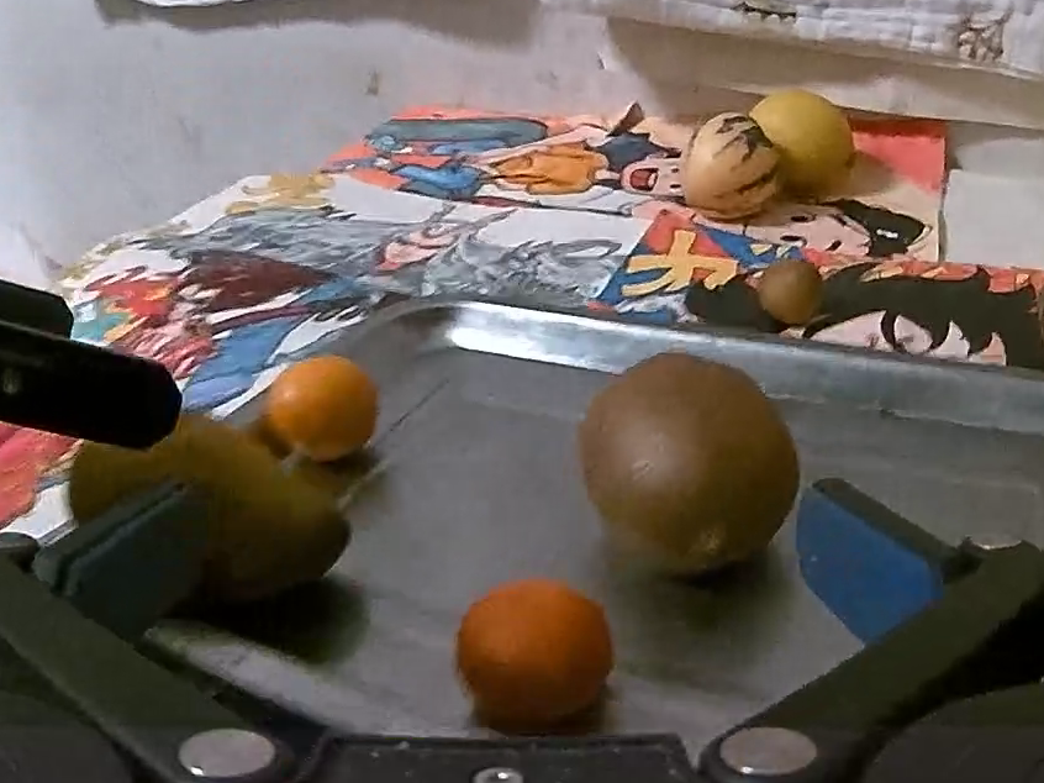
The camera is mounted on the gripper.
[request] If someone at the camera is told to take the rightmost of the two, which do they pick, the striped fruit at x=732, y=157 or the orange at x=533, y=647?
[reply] the striped fruit
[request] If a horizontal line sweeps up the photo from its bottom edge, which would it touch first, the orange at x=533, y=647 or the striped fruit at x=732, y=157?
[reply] the orange
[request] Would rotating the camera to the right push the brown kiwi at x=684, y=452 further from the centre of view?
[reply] no
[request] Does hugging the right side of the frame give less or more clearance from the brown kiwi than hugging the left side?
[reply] less
